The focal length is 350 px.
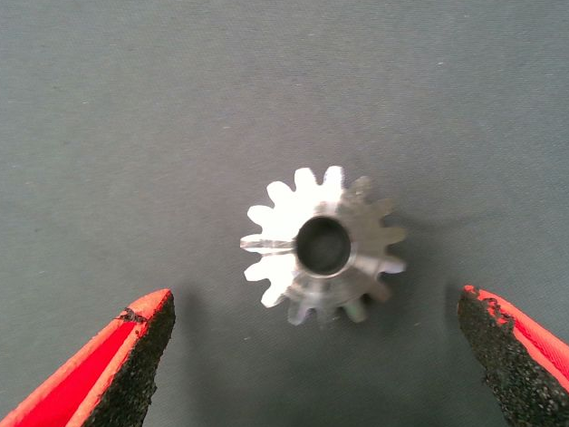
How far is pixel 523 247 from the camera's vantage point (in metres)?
0.113

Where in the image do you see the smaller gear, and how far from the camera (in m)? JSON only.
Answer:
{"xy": [323, 247], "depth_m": 0.110}

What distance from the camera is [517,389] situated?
0.073 m

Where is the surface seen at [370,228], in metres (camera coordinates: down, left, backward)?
(0.004, -0.023, -0.093)

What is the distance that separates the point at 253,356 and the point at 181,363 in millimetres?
24

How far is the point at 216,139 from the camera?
0.388 feet

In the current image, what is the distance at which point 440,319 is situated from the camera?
113 mm

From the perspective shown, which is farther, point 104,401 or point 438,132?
point 438,132

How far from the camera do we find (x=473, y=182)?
114mm

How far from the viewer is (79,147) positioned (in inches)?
4.72

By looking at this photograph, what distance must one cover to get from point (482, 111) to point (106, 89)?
12.9 centimetres

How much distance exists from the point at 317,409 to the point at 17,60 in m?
0.158

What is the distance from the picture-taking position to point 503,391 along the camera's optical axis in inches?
3.06

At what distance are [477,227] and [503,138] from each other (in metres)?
0.031

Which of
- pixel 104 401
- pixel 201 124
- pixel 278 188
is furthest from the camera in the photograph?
pixel 201 124

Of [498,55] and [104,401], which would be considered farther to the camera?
[498,55]

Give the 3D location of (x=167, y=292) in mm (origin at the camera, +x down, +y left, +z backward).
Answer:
(22, 33, -98)

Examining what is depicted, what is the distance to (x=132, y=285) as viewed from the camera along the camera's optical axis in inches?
4.65
